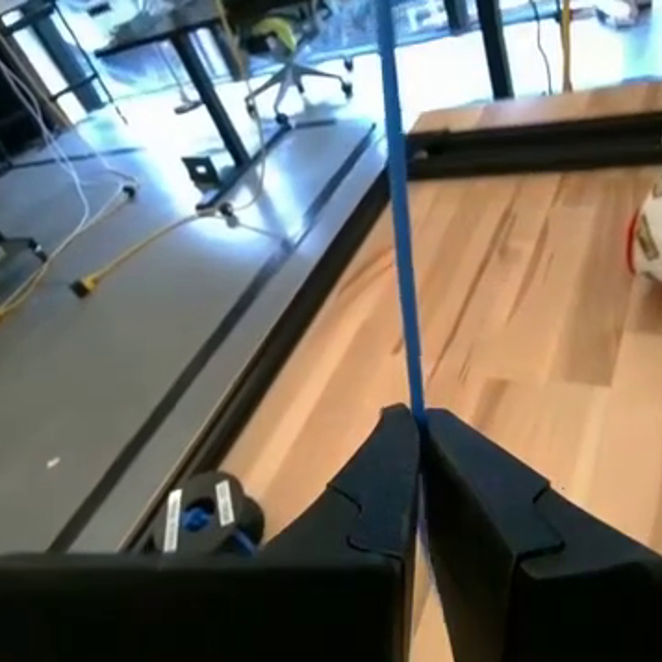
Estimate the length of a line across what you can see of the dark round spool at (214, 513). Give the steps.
Real size ≈ 7.0 cm
Opposite edges: (160, 513), (262, 513)
Size in pixels = 262 - 160 = 102 px
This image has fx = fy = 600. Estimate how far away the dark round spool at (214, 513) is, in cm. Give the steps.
Distance = focal length × real size / size in pixels = 600 × 7.0 / 102 = 41.2 cm
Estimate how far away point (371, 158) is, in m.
2.713
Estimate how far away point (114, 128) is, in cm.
420.2
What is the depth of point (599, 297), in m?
0.469
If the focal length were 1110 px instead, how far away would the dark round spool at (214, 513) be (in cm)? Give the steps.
Distance = focal length × real size / size in pixels = 1110 × 7.0 / 102 = 76.2 cm
